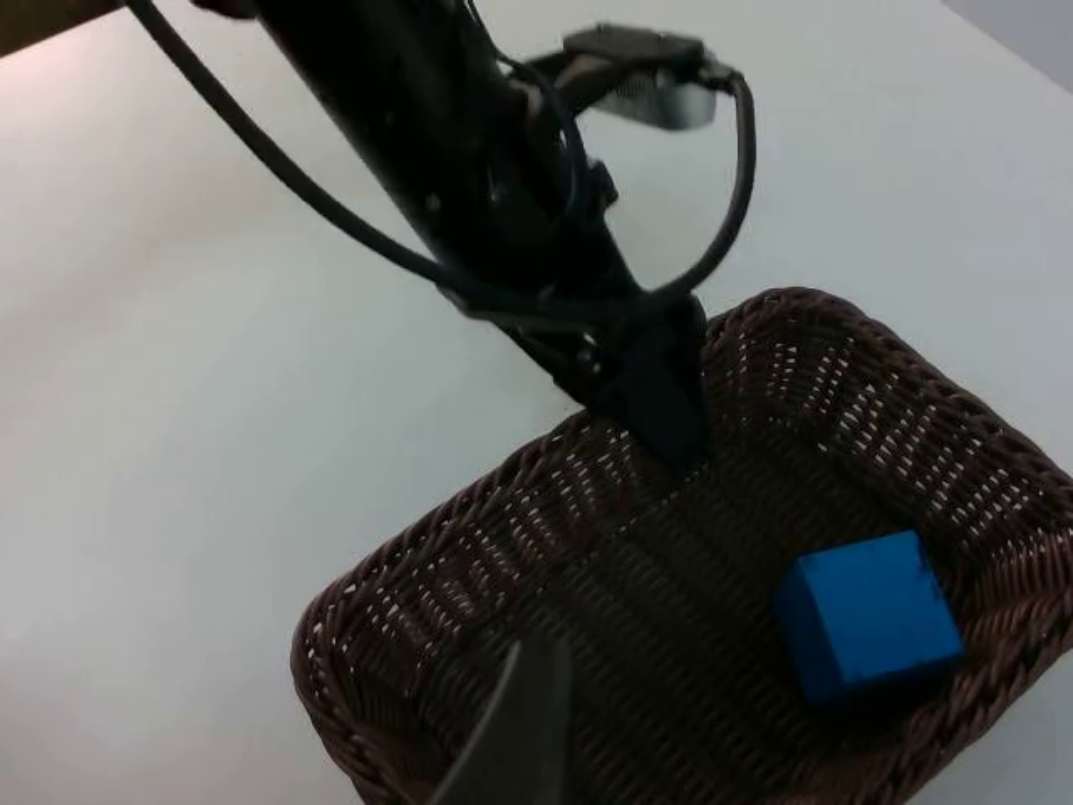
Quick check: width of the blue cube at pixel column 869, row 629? Maybe 6.6 cm.
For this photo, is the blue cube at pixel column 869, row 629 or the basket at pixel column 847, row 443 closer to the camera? The blue cube is nearer the lens.
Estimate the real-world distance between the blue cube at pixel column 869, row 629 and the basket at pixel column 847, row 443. Roughly 11.9 cm.
